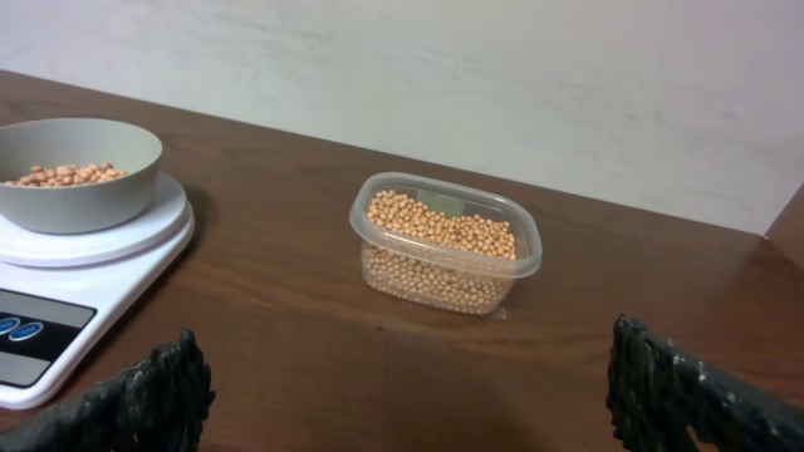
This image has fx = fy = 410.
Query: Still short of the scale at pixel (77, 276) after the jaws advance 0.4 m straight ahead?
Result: no
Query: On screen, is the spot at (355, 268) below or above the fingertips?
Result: above
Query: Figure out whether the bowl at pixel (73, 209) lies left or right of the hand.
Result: left
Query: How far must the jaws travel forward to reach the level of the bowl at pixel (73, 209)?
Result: 17.8 cm
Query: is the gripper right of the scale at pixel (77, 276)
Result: yes
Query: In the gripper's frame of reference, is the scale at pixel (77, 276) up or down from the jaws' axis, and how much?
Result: 7.9 cm down
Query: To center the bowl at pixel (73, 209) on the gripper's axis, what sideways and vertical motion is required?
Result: 22.0 cm left, 3.3 cm down
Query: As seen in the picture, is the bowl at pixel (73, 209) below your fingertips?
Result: no
